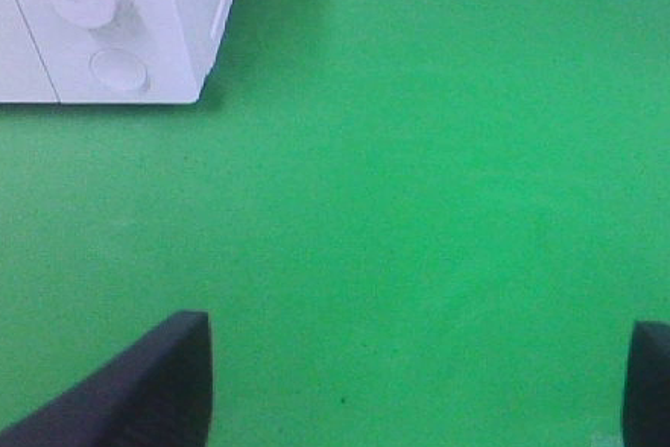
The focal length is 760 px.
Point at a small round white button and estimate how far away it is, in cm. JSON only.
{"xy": [117, 69], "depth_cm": 48.9}
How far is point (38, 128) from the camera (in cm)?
51.9
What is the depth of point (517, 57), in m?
0.580
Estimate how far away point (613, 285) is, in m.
0.440
